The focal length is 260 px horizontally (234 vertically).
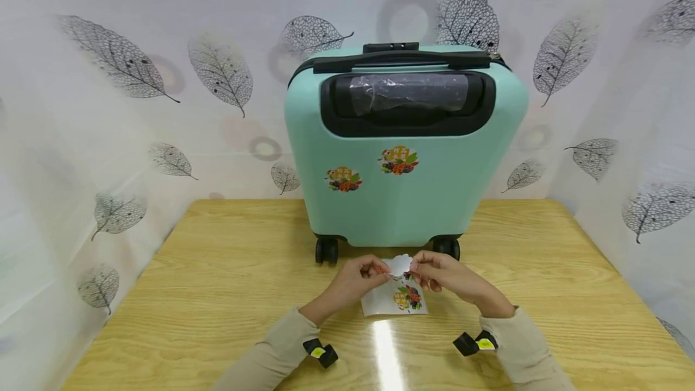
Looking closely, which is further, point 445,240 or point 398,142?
point 445,240

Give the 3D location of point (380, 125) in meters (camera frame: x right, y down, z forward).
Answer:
(0.041, -0.098, 0.325)

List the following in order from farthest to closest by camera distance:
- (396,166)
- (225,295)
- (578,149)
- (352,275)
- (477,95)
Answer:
(578,149)
(225,295)
(352,275)
(396,166)
(477,95)

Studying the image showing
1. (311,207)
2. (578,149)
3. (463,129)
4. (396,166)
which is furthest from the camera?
(578,149)

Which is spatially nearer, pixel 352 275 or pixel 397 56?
pixel 397 56

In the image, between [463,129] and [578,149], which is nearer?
[463,129]

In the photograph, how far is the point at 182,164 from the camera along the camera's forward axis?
0.629 meters

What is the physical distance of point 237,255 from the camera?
1.893 ft

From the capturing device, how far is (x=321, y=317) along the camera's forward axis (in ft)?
1.276

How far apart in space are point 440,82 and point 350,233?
1.054 ft

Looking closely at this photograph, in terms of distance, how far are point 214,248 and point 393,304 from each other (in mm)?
420

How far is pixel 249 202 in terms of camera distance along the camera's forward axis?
2.334 feet

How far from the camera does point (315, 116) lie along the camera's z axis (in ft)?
1.025

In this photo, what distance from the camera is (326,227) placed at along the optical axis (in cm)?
48.6

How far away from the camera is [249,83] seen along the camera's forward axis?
472 mm

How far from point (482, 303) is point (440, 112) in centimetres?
30.2

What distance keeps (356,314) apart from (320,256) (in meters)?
0.140

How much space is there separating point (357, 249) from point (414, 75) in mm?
409

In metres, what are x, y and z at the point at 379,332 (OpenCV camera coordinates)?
(0.055, 0.264, 0.447)

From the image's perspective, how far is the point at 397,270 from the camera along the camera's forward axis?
16.91 inches

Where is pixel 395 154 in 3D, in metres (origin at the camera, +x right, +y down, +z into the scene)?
(0.063, -0.062, 0.347)

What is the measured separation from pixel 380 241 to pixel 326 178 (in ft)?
0.678

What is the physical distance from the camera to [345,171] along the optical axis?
1.229 feet
